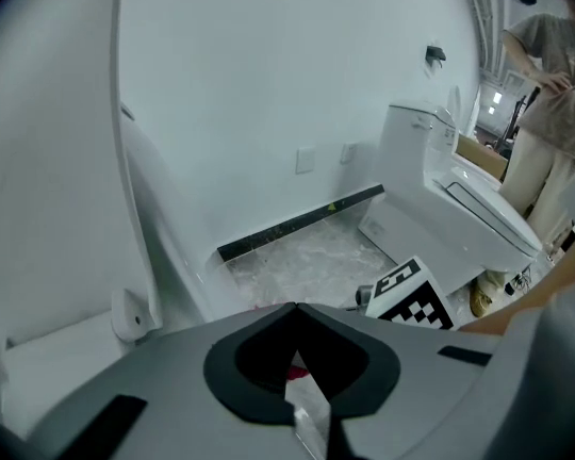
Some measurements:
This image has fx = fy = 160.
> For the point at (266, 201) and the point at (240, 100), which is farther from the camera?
the point at (266, 201)
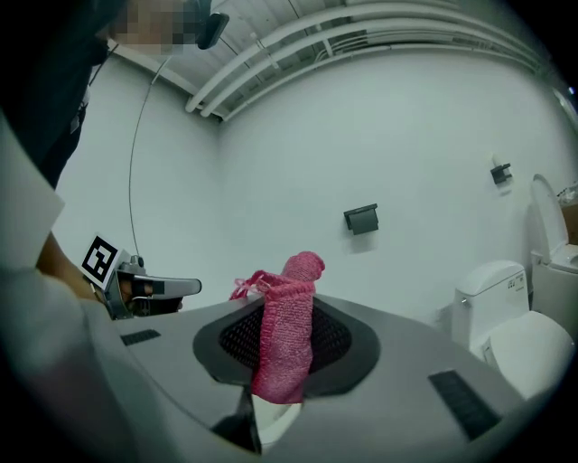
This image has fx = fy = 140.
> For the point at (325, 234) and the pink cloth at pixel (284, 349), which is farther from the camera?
the point at (325, 234)
